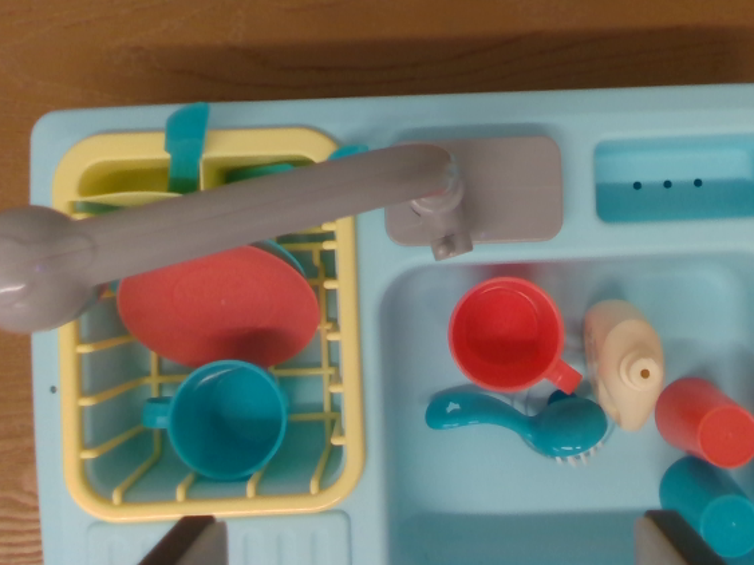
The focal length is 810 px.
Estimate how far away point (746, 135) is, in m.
0.41
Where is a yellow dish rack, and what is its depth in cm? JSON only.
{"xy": [125, 474], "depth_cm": 41.1}
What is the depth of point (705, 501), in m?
0.41
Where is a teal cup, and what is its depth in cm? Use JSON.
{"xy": [222, 418], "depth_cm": 44.7}
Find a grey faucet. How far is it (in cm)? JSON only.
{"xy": [56, 257], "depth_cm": 20.1}
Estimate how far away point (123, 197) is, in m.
0.40
